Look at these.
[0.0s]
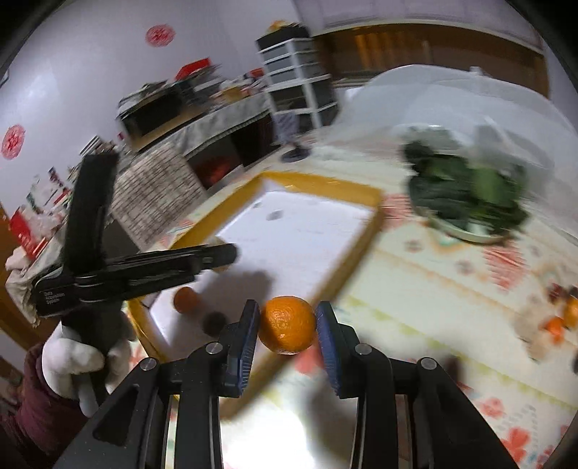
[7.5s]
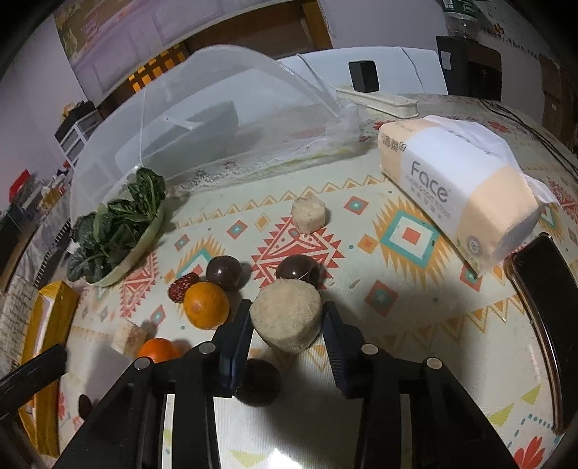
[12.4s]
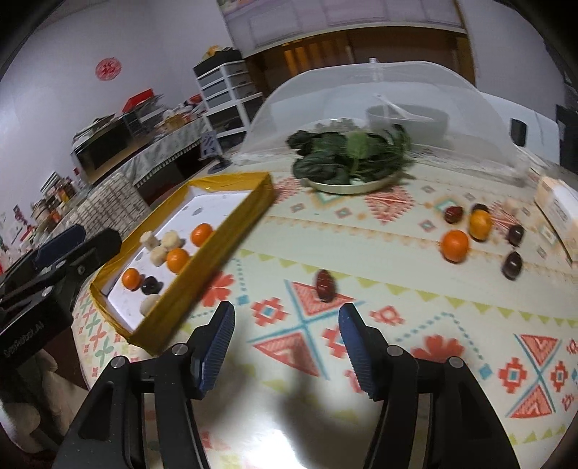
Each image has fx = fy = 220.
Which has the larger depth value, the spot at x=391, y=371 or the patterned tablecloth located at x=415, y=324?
patterned tablecloth located at x=415, y=324
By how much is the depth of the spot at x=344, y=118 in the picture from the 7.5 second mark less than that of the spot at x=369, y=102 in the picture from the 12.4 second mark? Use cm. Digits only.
23.0
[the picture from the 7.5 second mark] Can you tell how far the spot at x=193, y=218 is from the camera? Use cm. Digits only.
25.1
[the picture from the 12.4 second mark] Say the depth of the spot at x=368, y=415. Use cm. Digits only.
11.9
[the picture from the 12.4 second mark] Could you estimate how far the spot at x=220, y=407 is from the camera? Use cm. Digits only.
14.9
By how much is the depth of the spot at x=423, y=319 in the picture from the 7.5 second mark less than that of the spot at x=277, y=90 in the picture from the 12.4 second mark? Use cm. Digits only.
34.7
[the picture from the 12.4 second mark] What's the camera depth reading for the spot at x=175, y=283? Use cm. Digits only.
21.5
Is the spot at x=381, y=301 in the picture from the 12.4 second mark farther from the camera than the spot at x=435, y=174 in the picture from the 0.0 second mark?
no
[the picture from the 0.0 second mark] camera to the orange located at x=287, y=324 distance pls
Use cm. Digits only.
11.0
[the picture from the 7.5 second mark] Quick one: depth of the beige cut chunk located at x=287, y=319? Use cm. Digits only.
10.3
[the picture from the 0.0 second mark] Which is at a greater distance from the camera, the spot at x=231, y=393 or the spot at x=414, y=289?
spot at x=414, y=289
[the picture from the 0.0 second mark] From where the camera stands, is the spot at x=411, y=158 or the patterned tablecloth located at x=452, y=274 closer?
patterned tablecloth located at x=452, y=274
